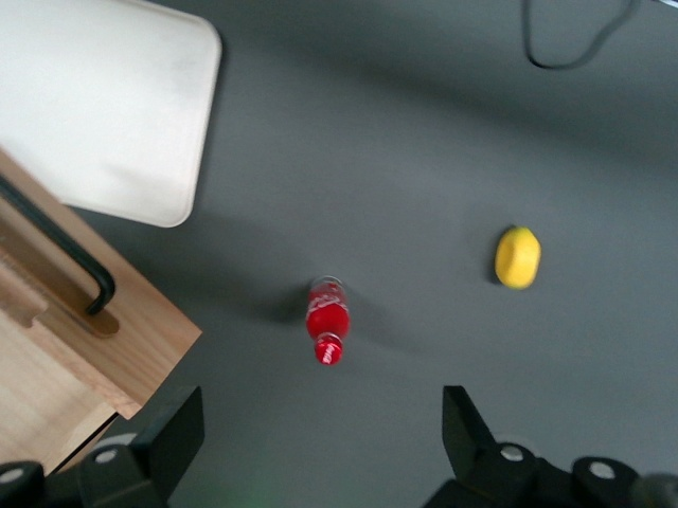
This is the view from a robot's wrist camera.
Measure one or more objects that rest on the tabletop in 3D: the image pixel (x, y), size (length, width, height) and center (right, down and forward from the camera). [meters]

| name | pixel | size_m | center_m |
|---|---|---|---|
| red soda bottle | [327, 315] | [0.046, 0.044, 0.189] | [-0.013, 0.068, 0.504] |
| yellow lemon | [518, 252] | [0.081, 0.045, 0.051] | [0.247, 0.003, 0.569] |

